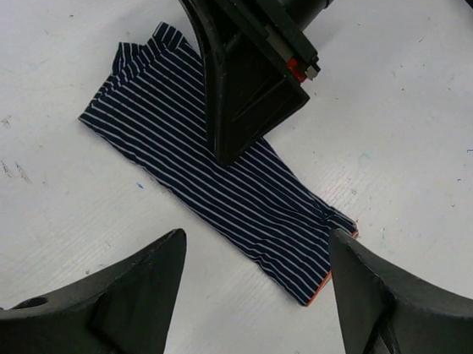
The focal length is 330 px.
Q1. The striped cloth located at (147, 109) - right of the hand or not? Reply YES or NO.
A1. NO

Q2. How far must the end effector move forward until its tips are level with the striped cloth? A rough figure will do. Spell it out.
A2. one hundred fifty-three millimetres

